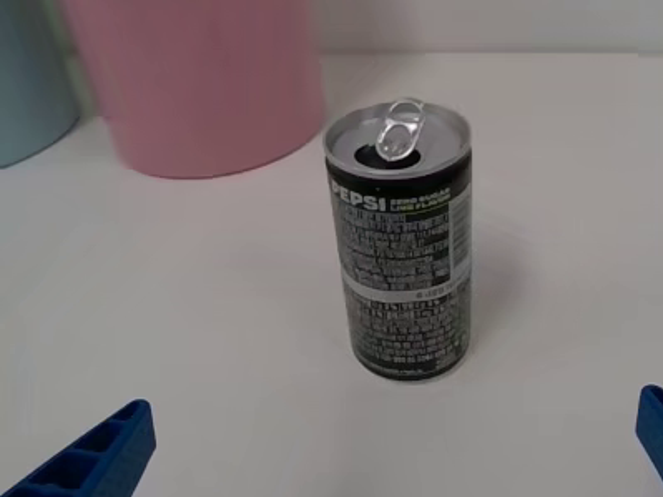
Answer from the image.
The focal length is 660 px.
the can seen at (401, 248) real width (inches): 2
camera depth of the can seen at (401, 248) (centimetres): 23
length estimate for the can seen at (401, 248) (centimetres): 11
